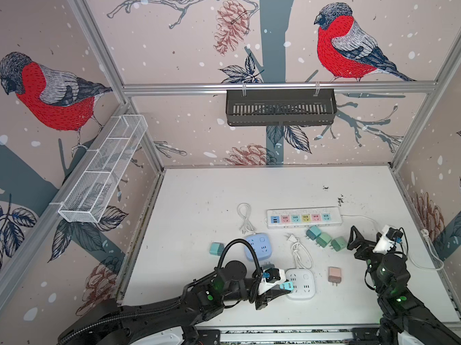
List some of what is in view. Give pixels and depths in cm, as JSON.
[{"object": "white multicolour power strip", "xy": [305, 217], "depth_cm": 100.6}, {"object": "aluminium front rail", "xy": [263, 344], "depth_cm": 76.1}, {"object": "dark teal charger plug", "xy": [314, 231], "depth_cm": 96.9}, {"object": "white cable of blue cube", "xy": [244, 209], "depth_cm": 106.5}]
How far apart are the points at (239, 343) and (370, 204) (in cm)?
75.3
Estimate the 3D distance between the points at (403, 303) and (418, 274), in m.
0.337
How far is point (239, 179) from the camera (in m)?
1.203
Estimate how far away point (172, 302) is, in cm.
54.6
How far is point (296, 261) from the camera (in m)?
0.908
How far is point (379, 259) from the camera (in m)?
0.712
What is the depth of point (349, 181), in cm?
117.3
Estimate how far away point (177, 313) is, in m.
0.538
